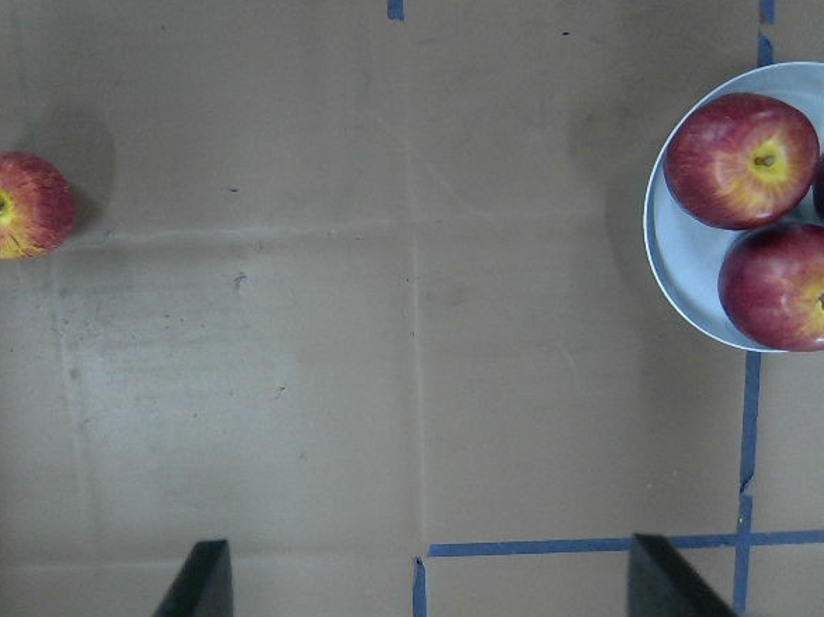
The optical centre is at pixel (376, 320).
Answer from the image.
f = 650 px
Question: Give the darker apple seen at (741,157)'s location relative to the fingertip point as (x, y, z) in millimeters; axes follow the camera with x right, y down, z forward.
Answer: (189, -147, 197)

